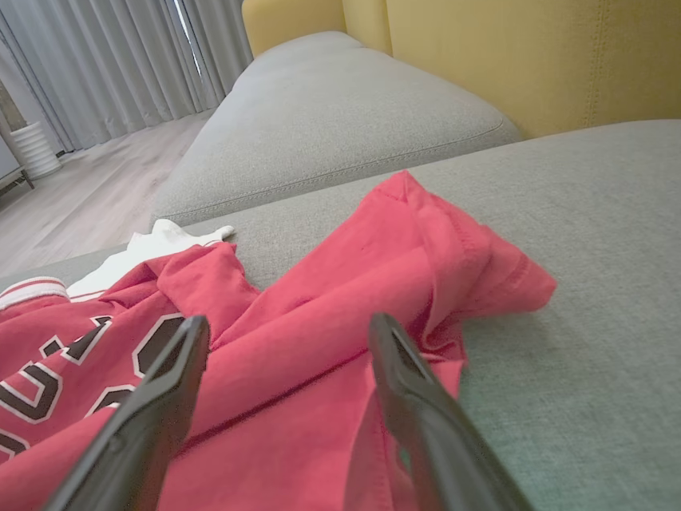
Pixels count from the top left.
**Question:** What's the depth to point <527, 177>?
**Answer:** 31.7 cm.

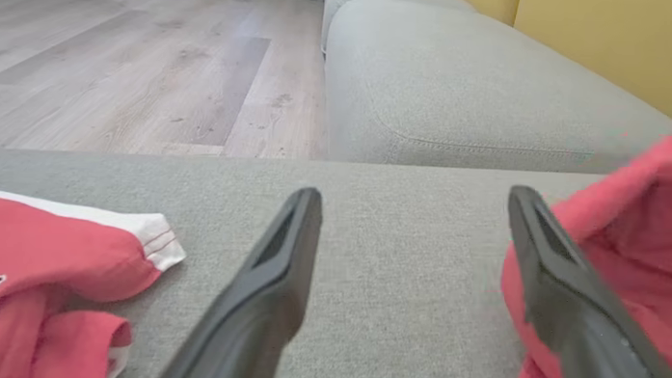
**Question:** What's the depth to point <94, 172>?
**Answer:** 37.2 cm.

